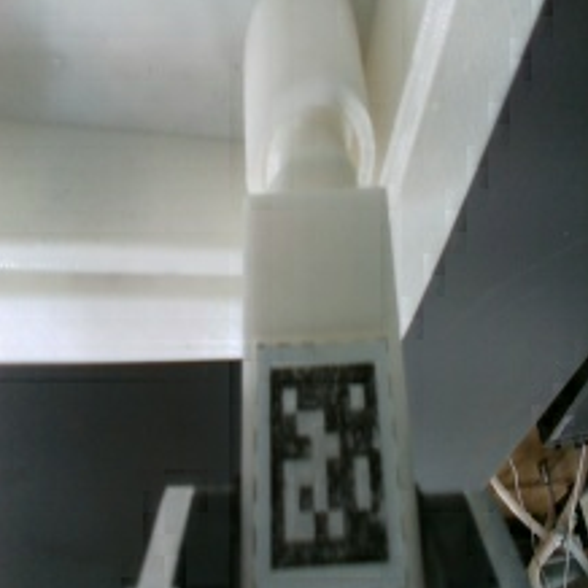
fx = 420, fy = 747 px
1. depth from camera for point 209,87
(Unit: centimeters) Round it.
roughly 13 cm
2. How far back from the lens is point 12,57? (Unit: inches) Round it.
roughly 4 in
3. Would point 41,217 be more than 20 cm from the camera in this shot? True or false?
false
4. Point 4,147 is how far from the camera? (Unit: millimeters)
roughly 120 mm
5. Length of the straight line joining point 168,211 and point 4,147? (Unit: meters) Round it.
roughly 0.05 m
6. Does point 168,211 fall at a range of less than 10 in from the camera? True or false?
true
